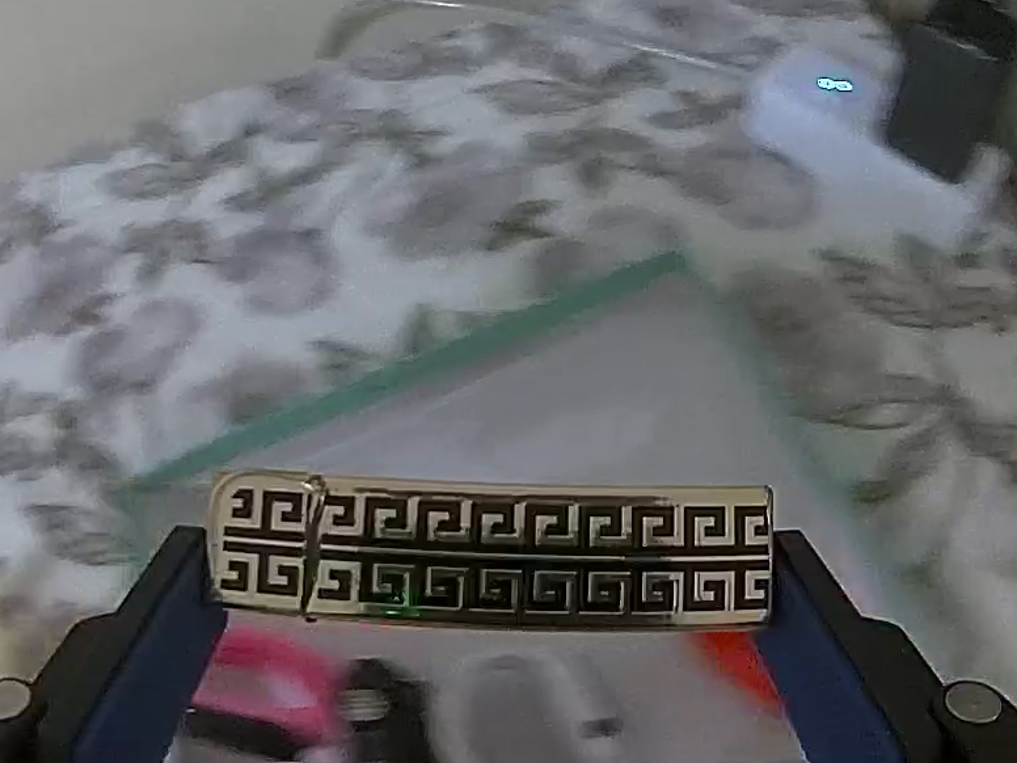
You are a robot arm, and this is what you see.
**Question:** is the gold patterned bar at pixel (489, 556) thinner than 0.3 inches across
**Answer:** No.

